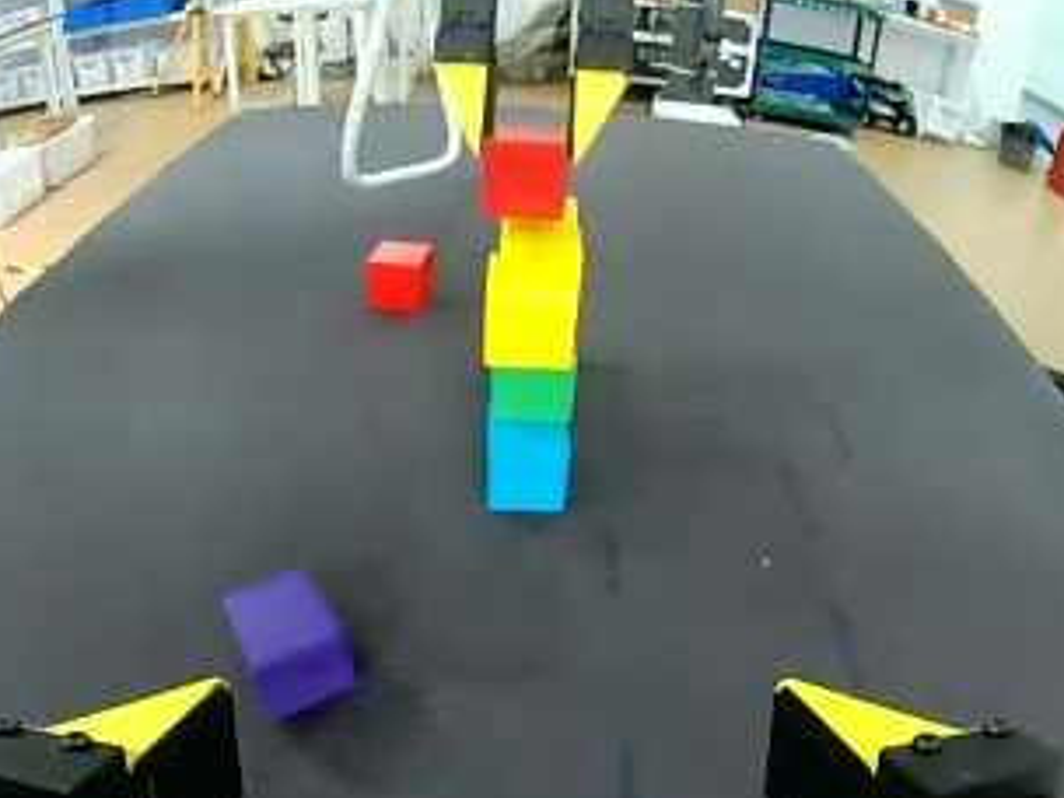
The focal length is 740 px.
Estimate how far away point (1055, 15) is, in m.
3.118
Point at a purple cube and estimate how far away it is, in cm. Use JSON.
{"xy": [292, 642], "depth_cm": 19.5}
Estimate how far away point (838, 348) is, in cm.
38.7
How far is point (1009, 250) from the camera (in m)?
2.412
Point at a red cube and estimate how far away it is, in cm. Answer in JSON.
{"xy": [526, 159], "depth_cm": 25.5}
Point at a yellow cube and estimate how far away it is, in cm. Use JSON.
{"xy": [526, 320], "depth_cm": 24.4}
